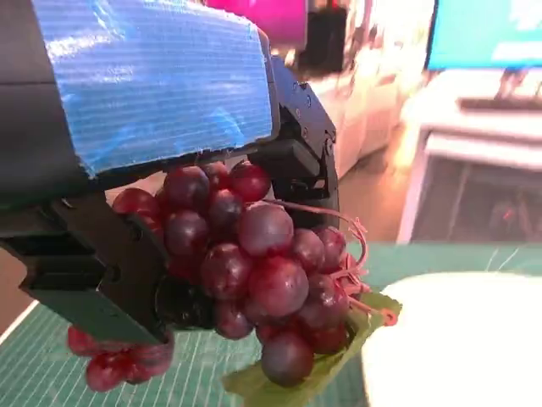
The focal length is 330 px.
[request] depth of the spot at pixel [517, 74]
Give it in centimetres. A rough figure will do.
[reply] Roughly 114 cm.
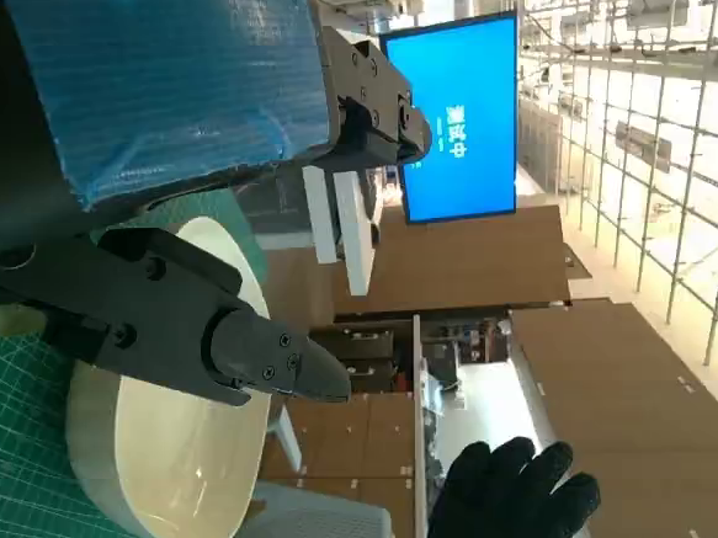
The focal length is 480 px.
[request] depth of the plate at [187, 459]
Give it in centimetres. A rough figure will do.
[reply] Roughly 41 cm.
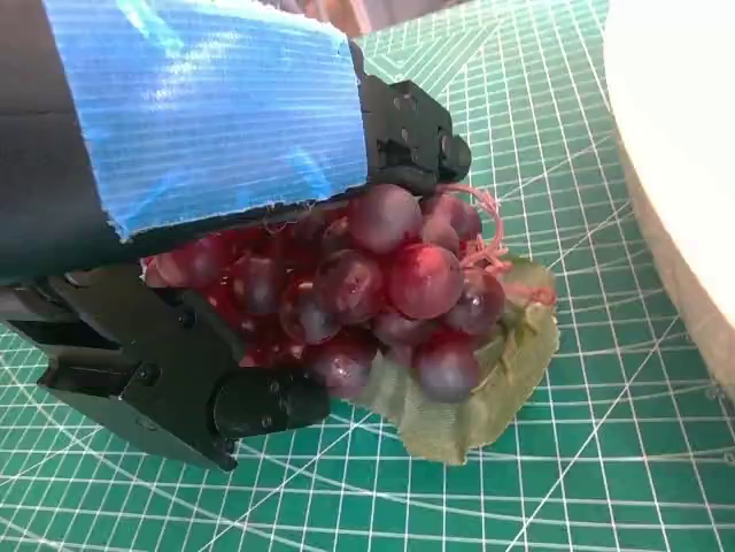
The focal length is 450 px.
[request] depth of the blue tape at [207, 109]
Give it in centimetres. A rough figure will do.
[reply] Roughly 6 cm.
